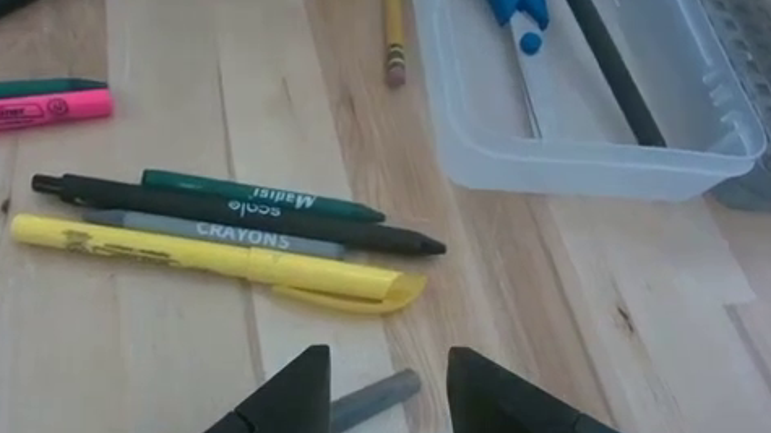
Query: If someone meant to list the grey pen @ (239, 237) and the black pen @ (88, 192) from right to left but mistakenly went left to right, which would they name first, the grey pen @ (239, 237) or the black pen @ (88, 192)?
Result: the black pen
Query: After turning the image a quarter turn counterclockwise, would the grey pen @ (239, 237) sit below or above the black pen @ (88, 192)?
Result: above
